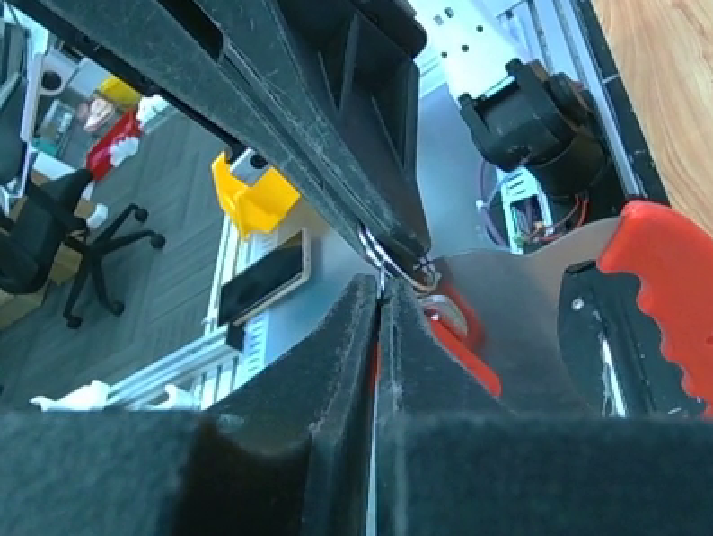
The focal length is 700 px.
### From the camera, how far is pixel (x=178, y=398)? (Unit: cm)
89.9cm

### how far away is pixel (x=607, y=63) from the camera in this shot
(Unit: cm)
69.1cm

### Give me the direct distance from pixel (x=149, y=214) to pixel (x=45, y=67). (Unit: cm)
291.7cm

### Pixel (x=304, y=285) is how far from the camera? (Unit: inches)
33.4in

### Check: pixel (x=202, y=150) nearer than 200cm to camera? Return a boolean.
False

